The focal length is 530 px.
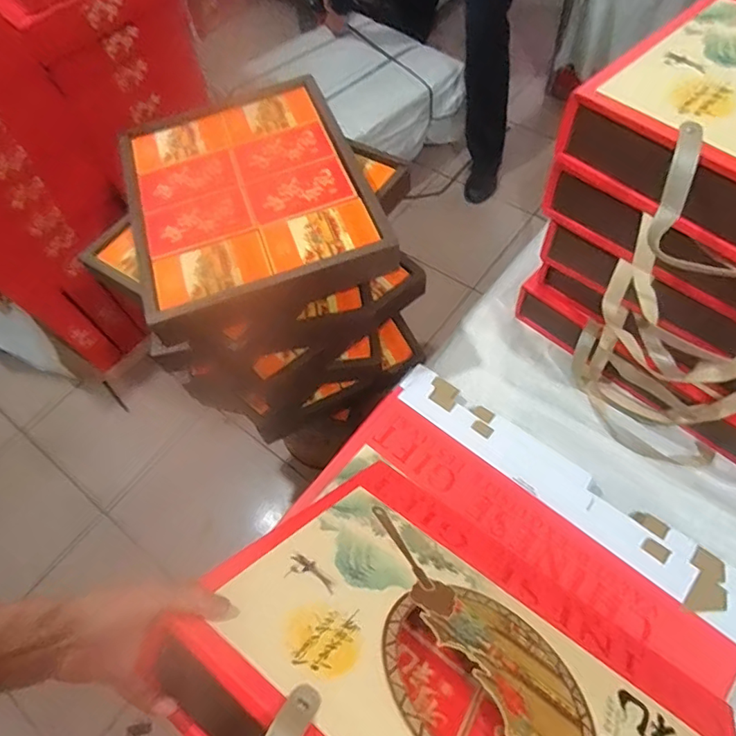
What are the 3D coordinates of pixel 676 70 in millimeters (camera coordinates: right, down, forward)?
(330, -318, 559)

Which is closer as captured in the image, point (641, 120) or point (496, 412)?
point (641, 120)

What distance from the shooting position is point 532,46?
87.27 inches

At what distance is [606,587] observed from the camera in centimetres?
67.0

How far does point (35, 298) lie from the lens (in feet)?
5.127

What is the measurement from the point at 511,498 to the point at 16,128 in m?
1.259

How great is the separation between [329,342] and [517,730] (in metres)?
0.602

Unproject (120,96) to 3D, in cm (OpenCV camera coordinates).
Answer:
(-59.9, -65.8, 129.3)

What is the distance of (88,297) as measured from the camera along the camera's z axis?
156.0 centimetres

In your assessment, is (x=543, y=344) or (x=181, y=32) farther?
(x=181, y=32)

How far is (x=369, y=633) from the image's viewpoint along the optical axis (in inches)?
17.68

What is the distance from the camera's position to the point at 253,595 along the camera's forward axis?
1.441 ft

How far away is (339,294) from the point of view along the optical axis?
0.835 metres

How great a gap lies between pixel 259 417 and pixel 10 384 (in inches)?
50.08

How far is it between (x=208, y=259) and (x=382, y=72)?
4.963ft

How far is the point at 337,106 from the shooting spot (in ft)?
5.911

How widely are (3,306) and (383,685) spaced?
5.480ft

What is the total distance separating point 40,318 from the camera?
163.2cm

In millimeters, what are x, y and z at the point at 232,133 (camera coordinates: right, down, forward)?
(-228, -396, 898)

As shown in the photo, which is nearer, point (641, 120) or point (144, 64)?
point (641, 120)

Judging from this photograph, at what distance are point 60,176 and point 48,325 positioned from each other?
57.0 centimetres

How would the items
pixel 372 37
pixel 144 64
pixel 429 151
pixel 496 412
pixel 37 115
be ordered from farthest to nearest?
pixel 429 151
pixel 372 37
pixel 144 64
pixel 37 115
pixel 496 412

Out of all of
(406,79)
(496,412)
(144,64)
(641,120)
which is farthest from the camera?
(406,79)
